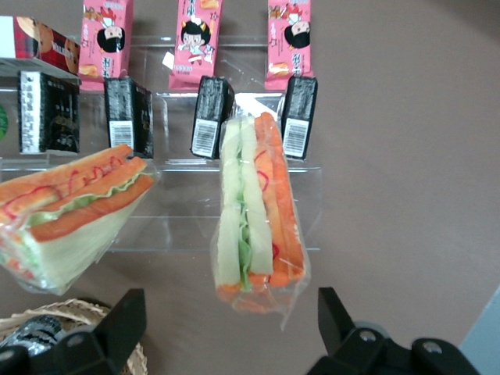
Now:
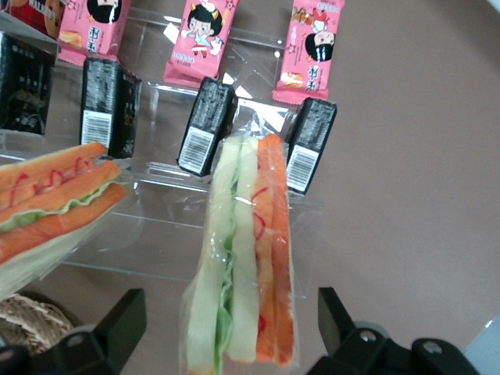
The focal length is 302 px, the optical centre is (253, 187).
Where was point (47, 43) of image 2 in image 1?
[69, 79]
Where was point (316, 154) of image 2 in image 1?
[307, 122]
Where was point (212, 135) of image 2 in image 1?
[216, 123]
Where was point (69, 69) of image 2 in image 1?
[91, 96]
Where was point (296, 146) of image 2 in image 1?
[288, 119]
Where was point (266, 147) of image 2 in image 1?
[261, 121]
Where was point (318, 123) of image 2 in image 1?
[303, 96]
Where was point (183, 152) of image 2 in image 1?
[195, 141]
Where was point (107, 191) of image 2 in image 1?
[138, 180]
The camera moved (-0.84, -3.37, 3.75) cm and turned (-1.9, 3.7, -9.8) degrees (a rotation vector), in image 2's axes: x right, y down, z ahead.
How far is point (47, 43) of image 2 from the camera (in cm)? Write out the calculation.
Match in image 1: (69, 79)
Lens distortion: small
With the camera's turn undone = (69, 79) rotated by (1.9, -3.7, 9.8) degrees = (62, 30)
Shift in x = 62 - 47 = 15 px
Pixels from centre = 62 - 253 = -191 px
Depth = (focal length × move right - pixels from centre × move ahead) / shift = (302 × (-0.84) - (-191) × 3.75) / 15 = (-253.68 - (-716.25)) / 15 = 462.57 / 15 = 30.8 cm
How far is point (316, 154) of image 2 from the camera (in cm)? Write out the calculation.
Match in image 1: (307, 122)
Lens distortion: small
With the camera's turn undone = (307, 122) rotated by (1.9, -3.7, 9.8) degrees = (299, 121)
Shift in y = 121 - 154 = -33 px
Pixels from centre = 121 - 187 = -66 px
Depth = (focal length × move down - pixels from centre × move ahead) / shift = (302 × (-3.37) - (-66) × 3.75) / (-33) = (-1017.74 - (-247.5)) / (-33) = -770.24 / (-33) = 23.3 cm
